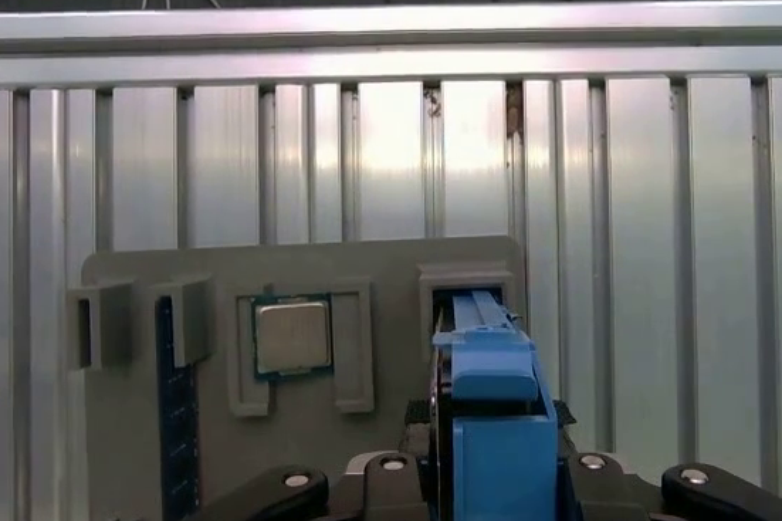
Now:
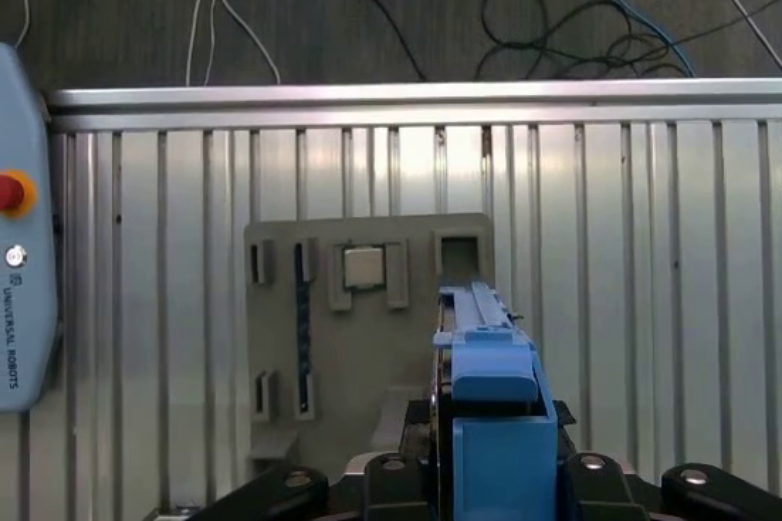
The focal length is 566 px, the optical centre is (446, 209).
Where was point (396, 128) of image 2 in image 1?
[354, 85]
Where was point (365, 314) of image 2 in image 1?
[298, 416]
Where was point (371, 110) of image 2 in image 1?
[308, 54]
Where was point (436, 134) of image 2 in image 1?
[425, 95]
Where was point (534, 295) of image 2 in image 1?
[598, 381]
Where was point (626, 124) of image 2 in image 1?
[758, 78]
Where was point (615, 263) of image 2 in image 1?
[741, 323]
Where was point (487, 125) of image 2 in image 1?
[515, 80]
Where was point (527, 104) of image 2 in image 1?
[585, 43]
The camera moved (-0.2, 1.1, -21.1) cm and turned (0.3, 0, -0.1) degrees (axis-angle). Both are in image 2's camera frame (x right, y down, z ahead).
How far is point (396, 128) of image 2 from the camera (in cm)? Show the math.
In image 1: (354, 85)
Lens distortion: small
With the camera's turn undone = (354, 85) rotated by (-0.3, 0, 0.1) degrees = (354, 88)
Disparity in x = 354 − 396 = -42 px
Pixels from centre = 354 − 446 = -92 px
Depth = (focal length × move right − pixels from centre × move ahead) ÷ disparity = (566 × (-0.2) − (-92) × (-21.1)) ÷ (-42) = (-113.2 − 1941.2) ÷ (-42) = -2054.4 ÷ (-42) = 48.9 cm
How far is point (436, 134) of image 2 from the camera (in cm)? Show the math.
In image 1: (425, 95)
Lens distortion: small
With the camera's turn undone = (425, 95) rotated by (-0.3, 0, 0.1) degrees = (425, 98)
Disparity in y = 98 − 134 = -36 px
Pixels from centre = 98 − 209 = -111 px
Depth = (focal length × move down − pixels from centre × move ahead) ÷ disparity = (566 × 1.1 − (-111) × (-21.1)) ÷ (-36) = (622.6 − 2342.1) ÷ (-36) = -1719.5 ÷ (-36) = 47.8 cm
